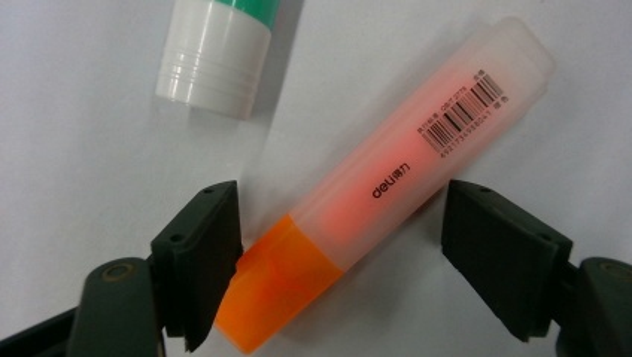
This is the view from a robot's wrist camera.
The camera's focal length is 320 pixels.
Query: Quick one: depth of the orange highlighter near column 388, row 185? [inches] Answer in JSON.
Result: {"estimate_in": 3}
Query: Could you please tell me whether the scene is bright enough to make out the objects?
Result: Yes, it's bright enough
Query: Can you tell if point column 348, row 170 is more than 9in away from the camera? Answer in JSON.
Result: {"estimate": false}
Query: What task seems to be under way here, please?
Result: Picking up a highlighter
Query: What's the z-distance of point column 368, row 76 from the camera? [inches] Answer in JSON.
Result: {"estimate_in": 4}
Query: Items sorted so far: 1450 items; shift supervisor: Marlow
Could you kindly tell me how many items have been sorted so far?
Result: 1450 items
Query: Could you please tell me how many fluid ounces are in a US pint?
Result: 16 US fluid ounces
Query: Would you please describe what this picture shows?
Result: Two black gripper fingers are on either side of an orange highlighter on a pale surface, with part of a white and green cylindrical object near the top.
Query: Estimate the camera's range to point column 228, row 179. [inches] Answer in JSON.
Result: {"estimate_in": 4}
